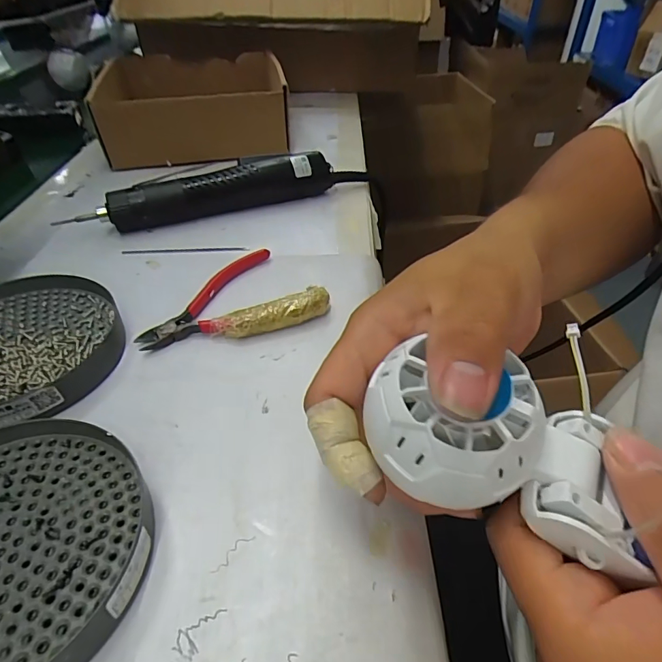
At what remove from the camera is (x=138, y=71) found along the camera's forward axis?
566mm

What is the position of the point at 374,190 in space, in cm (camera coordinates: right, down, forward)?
(12.6, -40.3, 126.9)

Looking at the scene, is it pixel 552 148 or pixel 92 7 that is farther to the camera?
pixel 552 148

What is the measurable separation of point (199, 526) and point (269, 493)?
0.108 ft

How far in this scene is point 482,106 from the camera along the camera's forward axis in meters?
1.291

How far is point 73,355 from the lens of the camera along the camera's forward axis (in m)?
0.256

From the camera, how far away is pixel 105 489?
0.198 meters

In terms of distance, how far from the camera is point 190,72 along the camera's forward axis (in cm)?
57.7

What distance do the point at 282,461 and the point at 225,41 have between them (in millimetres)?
602

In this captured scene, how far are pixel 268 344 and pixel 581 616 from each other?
0.202 m

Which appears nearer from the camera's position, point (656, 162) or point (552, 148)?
point (656, 162)

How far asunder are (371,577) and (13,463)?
0.564 ft

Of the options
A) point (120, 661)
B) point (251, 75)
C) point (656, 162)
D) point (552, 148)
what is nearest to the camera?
point (120, 661)

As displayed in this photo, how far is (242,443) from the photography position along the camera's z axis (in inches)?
8.91

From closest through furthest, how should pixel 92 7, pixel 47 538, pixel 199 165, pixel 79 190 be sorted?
pixel 47 538 → pixel 79 190 → pixel 199 165 → pixel 92 7

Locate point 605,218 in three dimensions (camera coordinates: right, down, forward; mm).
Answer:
(171, -70, 275)

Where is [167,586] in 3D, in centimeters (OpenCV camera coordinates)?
(-6.5, 10.2, 17.7)

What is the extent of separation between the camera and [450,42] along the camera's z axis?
82.14 inches

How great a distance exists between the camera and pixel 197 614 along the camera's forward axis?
169 millimetres

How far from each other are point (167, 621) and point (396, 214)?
133.5cm

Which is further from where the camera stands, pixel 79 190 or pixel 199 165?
pixel 199 165

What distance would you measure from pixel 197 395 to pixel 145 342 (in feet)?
0.183

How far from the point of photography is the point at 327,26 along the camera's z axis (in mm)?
553
